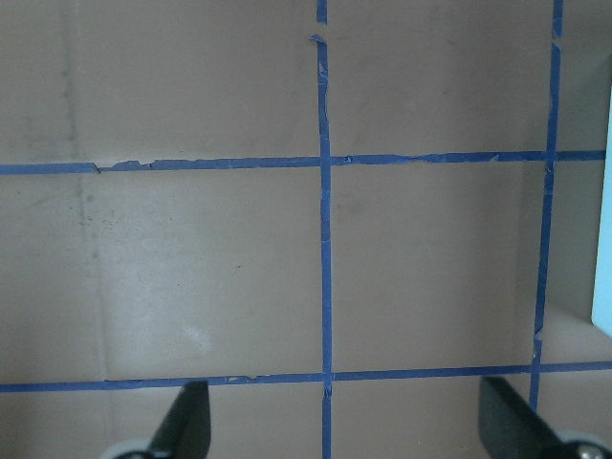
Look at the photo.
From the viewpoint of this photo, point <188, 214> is 18.3 inches away.
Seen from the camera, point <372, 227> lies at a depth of 18.6 inches.
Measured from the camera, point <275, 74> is 17.5 inches away.
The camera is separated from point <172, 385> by 19.5 inches.
